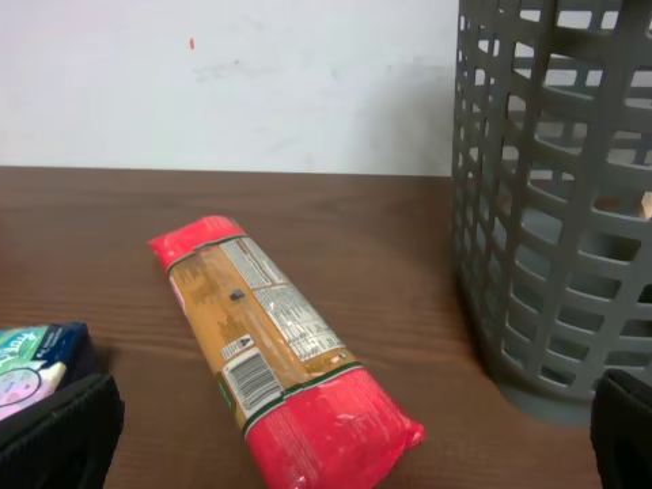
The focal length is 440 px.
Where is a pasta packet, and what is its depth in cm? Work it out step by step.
Position in the image: (279, 355)
Opposite edges: (225, 397), (317, 314)
Apparent size = √((317 - 225)² + (397 - 314)²) = 124 px
True size ≈ 8.4 cm
Distance = focal length × true size / apparent size = 440 × 8.4 / 124 = 29.8 cm
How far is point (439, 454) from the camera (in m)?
0.258
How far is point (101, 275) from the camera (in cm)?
41.4
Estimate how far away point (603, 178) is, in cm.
16.9
